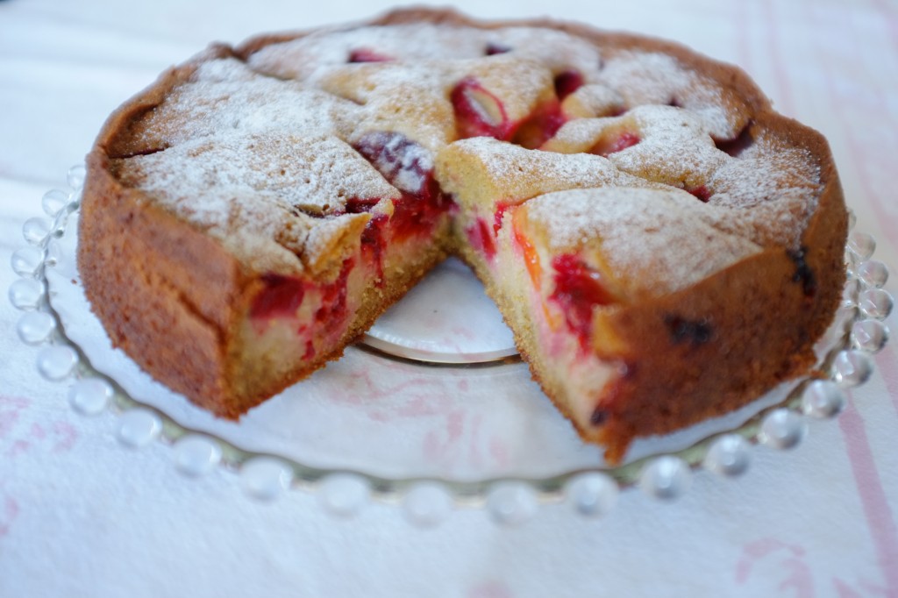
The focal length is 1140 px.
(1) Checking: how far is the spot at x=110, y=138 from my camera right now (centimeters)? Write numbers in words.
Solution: Forty-one centimetres
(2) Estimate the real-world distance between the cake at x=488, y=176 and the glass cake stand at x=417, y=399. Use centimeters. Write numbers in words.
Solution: Nine centimetres
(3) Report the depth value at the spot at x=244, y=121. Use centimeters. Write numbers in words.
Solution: Forty-three centimetres
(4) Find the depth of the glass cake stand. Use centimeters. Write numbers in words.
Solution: Thirty-seven centimetres
